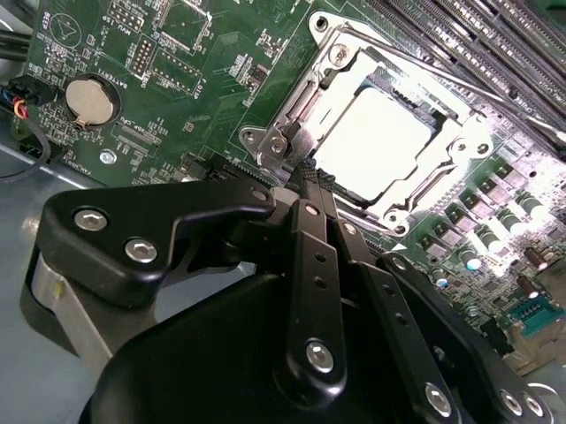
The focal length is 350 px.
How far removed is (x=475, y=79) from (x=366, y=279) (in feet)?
0.352

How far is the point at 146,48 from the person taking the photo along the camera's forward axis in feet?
0.470

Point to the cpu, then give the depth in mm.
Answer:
(375, 141), 154 mm

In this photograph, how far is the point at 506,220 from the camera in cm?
18.1

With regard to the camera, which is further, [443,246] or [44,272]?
[443,246]

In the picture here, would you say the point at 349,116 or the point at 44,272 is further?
the point at 349,116

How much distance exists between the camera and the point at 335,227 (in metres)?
0.122

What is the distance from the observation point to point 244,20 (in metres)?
0.138

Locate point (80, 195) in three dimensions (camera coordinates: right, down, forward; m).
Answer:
(-0.045, -0.003, 0.077)

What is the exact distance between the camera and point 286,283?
82 millimetres

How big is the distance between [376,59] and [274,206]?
0.246ft

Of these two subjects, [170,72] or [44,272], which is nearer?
[44,272]

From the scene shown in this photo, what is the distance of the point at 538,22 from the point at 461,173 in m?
0.067

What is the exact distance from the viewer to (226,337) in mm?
67

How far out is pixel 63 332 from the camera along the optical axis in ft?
0.254

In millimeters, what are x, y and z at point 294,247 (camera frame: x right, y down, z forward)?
(4, 10, 93)

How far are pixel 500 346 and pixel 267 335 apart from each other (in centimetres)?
20.3

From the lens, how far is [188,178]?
0.156 m
